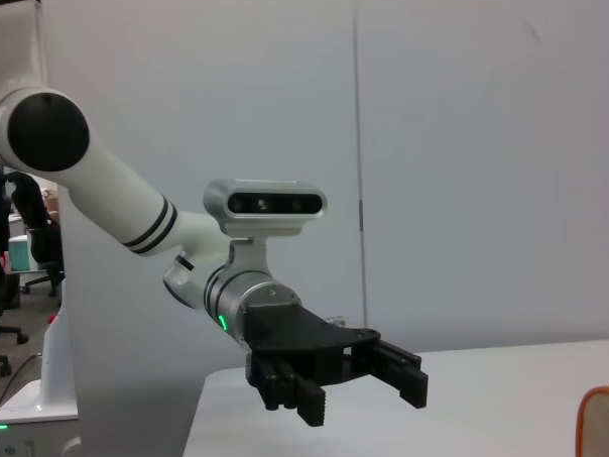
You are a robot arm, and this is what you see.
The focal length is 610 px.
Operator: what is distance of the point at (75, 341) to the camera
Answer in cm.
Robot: About 83.3 cm
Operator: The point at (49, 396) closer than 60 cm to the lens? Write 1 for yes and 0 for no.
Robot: 0
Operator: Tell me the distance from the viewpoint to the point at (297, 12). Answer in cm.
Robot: About 77.8 cm
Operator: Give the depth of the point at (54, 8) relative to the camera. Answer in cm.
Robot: About 77.1 cm
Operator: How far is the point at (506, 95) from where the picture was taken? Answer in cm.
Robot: About 80.3 cm
